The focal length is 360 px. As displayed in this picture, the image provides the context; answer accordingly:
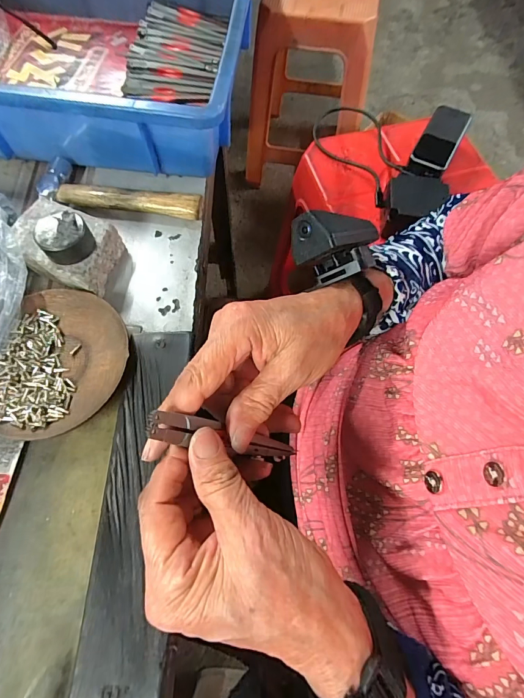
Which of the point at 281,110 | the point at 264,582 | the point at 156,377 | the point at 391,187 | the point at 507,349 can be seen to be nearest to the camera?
the point at 264,582

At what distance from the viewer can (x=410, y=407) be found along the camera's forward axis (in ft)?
0.764

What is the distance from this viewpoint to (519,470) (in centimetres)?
17.5

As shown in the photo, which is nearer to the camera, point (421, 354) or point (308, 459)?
point (421, 354)

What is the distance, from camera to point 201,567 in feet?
0.508

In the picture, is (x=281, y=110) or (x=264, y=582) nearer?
(x=264, y=582)

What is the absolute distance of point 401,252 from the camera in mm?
299

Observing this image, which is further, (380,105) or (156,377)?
(380,105)

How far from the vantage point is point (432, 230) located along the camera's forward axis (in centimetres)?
32.0

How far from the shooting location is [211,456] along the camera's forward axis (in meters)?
0.177

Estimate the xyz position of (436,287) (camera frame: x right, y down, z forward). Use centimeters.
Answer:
(13.8, -4.9, 28.6)

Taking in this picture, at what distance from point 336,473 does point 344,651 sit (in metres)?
0.144

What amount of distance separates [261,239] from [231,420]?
3.510ft

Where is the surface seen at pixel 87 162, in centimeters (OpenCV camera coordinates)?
(-17.3, -18.5, 35.9)

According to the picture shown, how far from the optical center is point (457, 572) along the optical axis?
0.616ft

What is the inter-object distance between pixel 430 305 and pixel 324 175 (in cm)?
37.9

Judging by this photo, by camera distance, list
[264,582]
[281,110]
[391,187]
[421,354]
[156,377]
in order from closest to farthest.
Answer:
[264,582]
[421,354]
[156,377]
[391,187]
[281,110]

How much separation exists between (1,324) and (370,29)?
106.0 cm

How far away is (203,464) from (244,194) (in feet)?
4.001

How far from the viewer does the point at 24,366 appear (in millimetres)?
264

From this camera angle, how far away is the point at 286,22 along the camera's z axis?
0.859 meters

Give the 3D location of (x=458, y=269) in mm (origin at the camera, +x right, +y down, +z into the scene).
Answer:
(155, -62, 285)

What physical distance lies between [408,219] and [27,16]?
1.839ft
